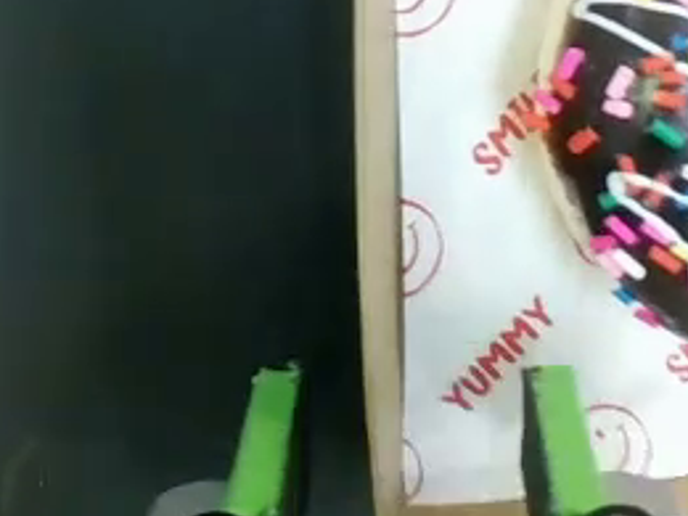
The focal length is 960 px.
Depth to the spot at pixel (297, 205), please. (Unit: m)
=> 0.16 m
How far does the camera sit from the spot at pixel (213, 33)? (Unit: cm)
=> 15 cm
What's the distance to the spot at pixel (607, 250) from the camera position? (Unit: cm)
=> 13 cm
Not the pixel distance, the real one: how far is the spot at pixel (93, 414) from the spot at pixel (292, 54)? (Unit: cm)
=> 7 cm
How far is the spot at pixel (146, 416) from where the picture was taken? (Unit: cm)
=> 17 cm
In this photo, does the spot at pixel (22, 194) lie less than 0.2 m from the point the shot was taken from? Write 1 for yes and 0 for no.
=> 1
